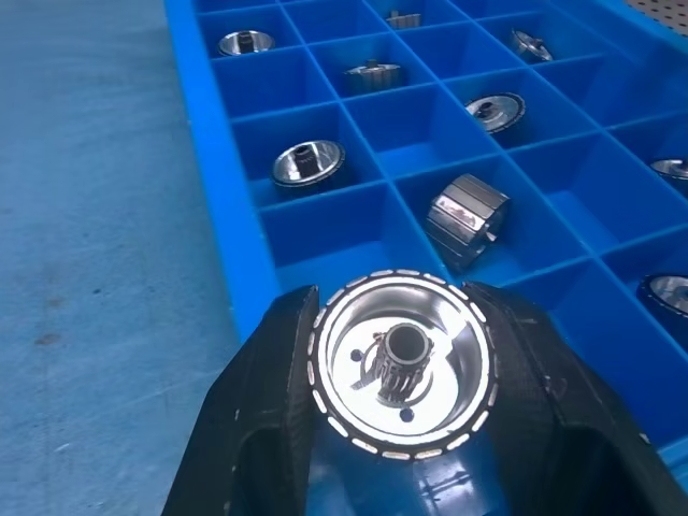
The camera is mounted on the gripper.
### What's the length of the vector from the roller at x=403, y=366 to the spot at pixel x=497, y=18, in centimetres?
~25.8 cm

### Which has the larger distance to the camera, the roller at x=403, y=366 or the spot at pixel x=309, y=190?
The spot at pixel x=309, y=190

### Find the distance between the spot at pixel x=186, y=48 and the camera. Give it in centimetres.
~21.0 cm

